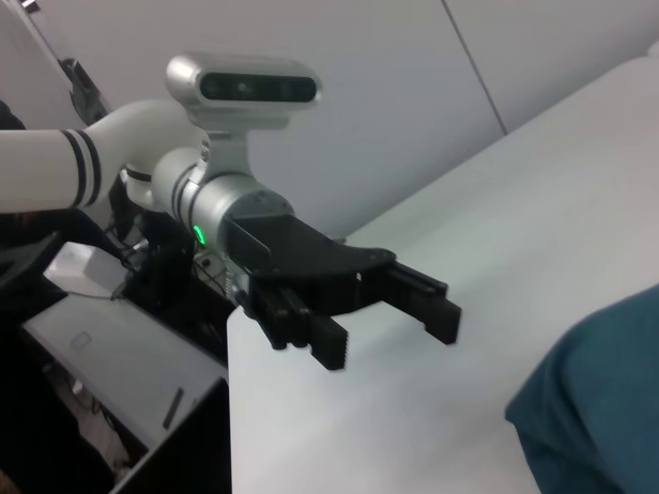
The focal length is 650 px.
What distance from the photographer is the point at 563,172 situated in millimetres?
624

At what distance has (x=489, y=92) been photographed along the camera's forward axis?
0.813m

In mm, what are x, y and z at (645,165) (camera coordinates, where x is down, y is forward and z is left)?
(-69, 550, -267)

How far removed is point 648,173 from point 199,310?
1.395 metres

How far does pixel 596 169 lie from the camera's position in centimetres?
59.2

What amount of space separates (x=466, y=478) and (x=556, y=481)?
56 millimetres

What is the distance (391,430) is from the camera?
445mm

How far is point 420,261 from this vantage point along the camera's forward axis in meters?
0.634

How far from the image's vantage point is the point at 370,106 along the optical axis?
2.637 ft

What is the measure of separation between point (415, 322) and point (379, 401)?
0.090 meters

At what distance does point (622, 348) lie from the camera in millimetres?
295

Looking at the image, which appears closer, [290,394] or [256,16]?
[290,394]

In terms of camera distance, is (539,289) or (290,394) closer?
(539,289)

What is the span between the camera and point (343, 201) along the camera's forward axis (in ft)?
2.748

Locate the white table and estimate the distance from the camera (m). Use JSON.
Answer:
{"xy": [503, 290], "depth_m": 0.510}

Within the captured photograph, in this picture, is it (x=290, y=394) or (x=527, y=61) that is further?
(x=527, y=61)

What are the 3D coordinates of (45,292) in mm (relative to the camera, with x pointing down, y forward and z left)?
(117, 1695, 732)

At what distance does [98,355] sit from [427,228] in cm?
121.2
